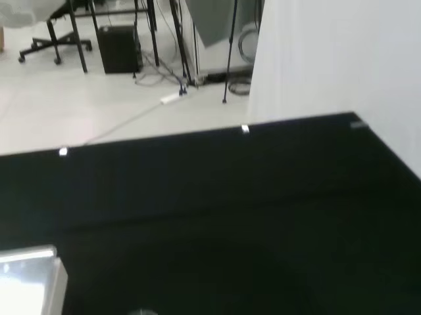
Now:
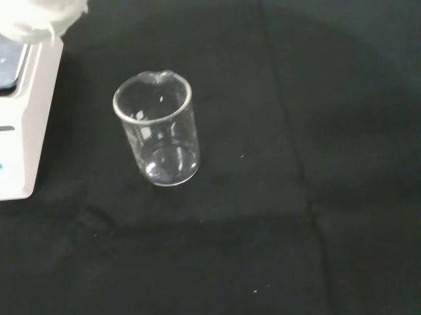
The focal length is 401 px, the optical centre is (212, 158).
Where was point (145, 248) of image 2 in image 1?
out of view
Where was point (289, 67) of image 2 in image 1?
[234, 290]
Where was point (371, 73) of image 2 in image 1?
[291, 293]
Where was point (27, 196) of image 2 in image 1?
out of view
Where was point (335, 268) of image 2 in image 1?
out of view
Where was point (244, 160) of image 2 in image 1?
out of view
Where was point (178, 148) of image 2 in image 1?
out of view
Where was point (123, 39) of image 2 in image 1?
[112, 271]
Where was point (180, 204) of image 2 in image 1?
out of view
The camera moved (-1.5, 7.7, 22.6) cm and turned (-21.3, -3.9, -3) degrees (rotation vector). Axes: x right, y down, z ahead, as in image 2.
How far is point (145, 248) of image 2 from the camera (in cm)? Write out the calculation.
Same point in image 1: out of view, so can't triangulate
Depth ~ 37.4 cm
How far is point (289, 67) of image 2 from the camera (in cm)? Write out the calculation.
Same point in image 1: (234, 290)
Lens distortion: small
With the camera's turn undone = (234, 290) rotated by (21.3, 3.9, 3) degrees = (257, 138)
Parallax in y = 138 - 67 = 71 px
Pixels from centre = 138 - 158 = -20 px
Depth = (focal length * move down - pixels from centre * move ahead) / parallax = (401 * 7.7 - (-20) * 22.6) / 71 = (3087.7 - (-452)) / 71 = 3539.7 / 71 = 49.9 cm
